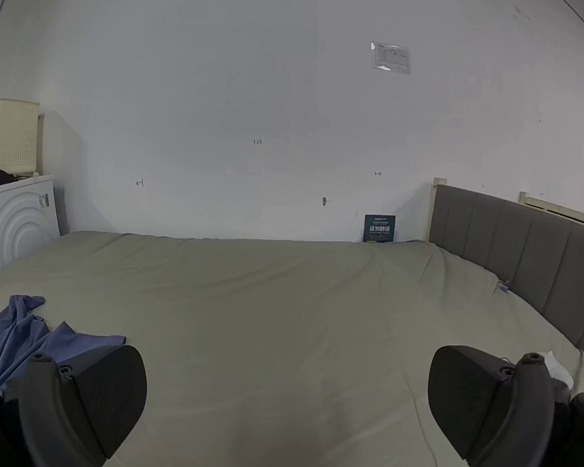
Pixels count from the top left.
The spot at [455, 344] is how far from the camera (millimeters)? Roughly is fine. 478 mm.
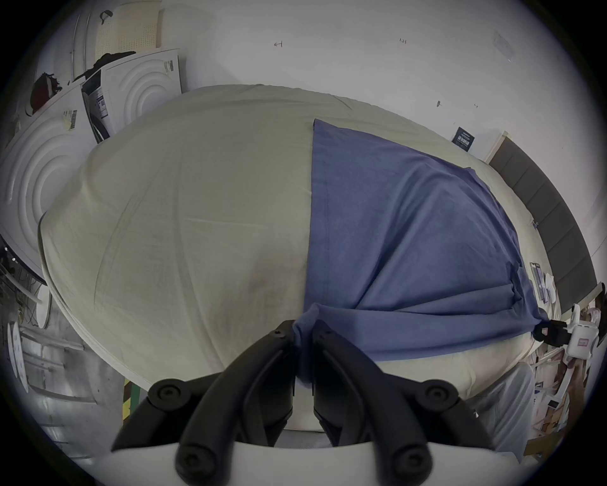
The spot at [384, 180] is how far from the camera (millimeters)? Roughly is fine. 268 mm.
